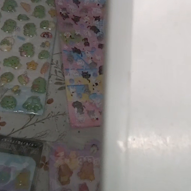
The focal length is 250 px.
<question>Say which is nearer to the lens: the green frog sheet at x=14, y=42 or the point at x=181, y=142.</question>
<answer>point at x=181, y=142</answer>
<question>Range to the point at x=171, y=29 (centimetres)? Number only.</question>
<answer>11.4</answer>
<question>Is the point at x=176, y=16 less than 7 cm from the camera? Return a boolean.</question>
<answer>false</answer>
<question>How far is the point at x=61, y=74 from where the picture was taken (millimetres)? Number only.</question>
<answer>300</answer>
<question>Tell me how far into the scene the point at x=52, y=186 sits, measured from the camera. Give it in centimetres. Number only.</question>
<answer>24.9</answer>
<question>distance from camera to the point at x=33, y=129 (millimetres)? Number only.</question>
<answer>268</answer>
